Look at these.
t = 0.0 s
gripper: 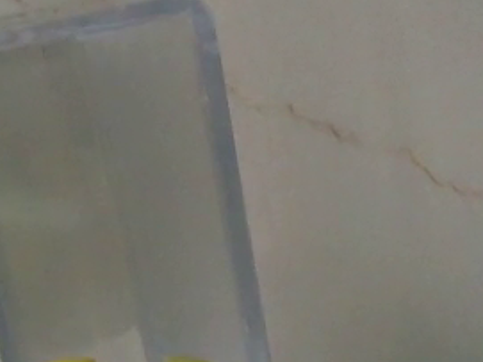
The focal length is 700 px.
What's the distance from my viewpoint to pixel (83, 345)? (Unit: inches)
Approximately 6.0 in
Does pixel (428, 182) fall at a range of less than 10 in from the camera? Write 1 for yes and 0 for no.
1
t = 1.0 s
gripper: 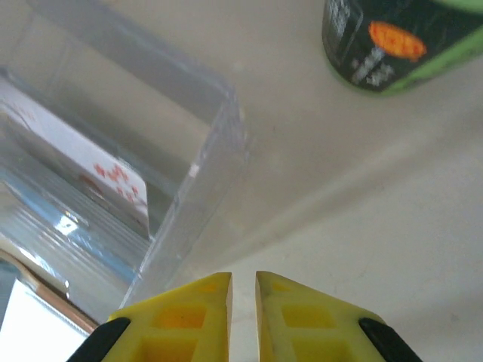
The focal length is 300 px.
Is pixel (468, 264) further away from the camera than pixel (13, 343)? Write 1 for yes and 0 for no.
0
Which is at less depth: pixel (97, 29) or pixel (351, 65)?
Pixel (351, 65)
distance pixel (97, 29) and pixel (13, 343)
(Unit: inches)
Approximately 7.1 in
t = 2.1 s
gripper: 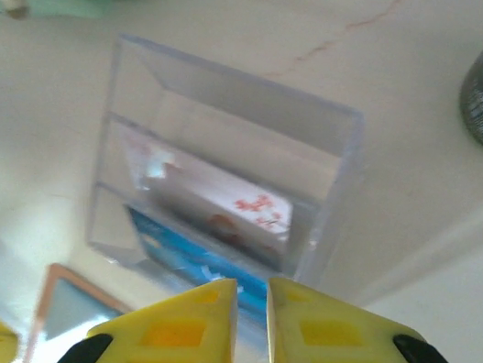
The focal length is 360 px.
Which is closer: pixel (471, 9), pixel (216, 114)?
Pixel (471, 9)
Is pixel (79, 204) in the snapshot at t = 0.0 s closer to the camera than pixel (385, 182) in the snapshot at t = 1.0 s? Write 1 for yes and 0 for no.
0
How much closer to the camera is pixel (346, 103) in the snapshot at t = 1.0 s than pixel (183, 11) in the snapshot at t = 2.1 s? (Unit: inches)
3.1 in
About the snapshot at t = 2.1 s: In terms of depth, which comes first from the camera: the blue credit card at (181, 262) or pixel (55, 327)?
The blue credit card at (181, 262)
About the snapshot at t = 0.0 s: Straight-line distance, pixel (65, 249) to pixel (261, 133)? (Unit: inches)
Approximately 1.9 in
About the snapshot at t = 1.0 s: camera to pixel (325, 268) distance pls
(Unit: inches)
Approximately 5.3 in
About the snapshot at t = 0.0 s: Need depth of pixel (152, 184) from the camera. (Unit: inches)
Approximately 5.8 in
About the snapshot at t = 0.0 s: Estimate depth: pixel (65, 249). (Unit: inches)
Approximately 5.8 in
